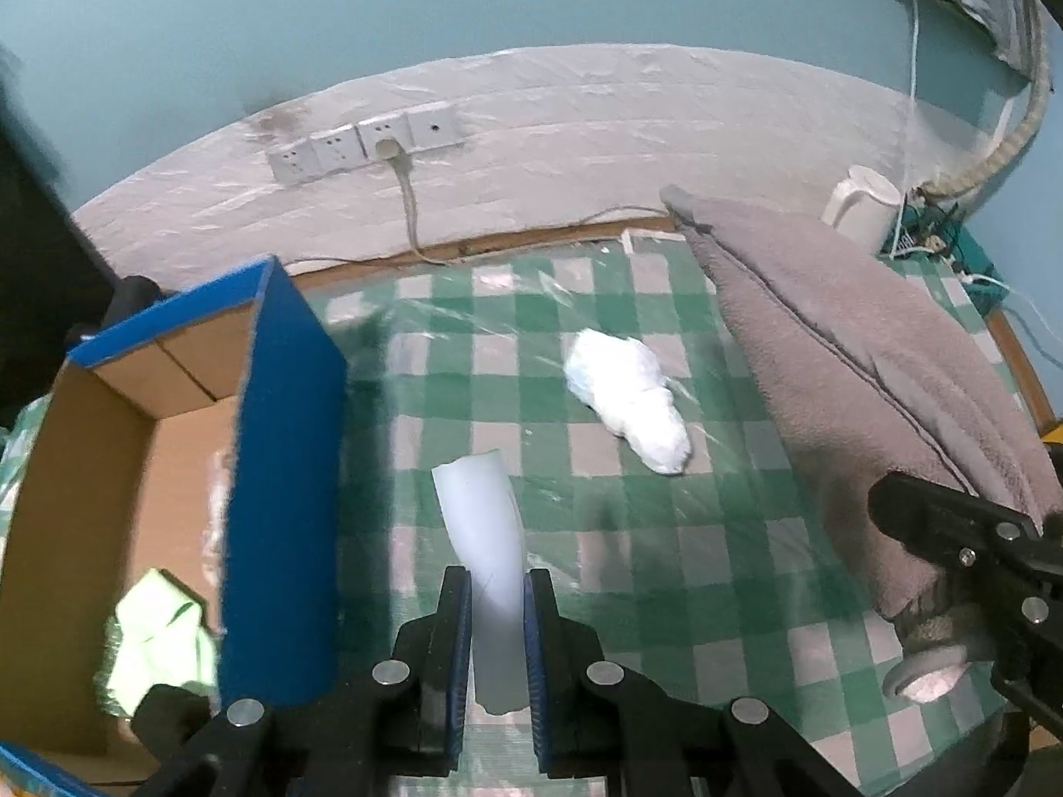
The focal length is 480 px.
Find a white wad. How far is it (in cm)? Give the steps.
Position in the image: (631, 398)
Edge pixels: (575, 335), (692, 452)
Apparent span = sqrt((692 - 575)^2 + (452 - 335)^2) = 165 px
True span ≈ 9.7 cm
Distance from the camera = focal length * true span / apparent span = 480 * 9.7 / 165 = 28.2 cm
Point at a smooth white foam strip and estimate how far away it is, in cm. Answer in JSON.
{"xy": [484, 547], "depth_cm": 12.2}
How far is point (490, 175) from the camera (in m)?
0.760
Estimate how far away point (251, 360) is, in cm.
20.2
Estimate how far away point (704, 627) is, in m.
0.234
